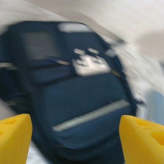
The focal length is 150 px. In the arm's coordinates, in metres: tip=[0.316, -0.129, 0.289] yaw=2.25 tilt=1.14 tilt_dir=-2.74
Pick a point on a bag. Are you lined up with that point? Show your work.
Bag: at (78, 95)
Going straight down, the gripper lands at: (10, 149)
Gap right in the picture ≈ 0.137 m
Gap up in the picture ≈ 0.132 m
Picture right, in the arm's axes = (cos(yaw), sin(yaw)) = (cos(2.25), sin(2.25)) = (-0.628, 0.778)
Picture up, in the arm's axes = (-sin(yaw), cos(yaw)) = (-0.778, -0.628)
Move = gap right × picture right + gap up × picture up = 0.137 × (-0.628, 0.778) + 0.132 × (-0.778, -0.628) = (-0.189, 0.024) m
Target = tip + move = (0.316, -0.129) + (-0.189, 0.024) = (0.127, -0.105) m
Length of the move = √((-0.189)² + 0.024²) = 0.191 m
Lined up (within 0.02 m)? 0.191 ≥ 0.02, so no
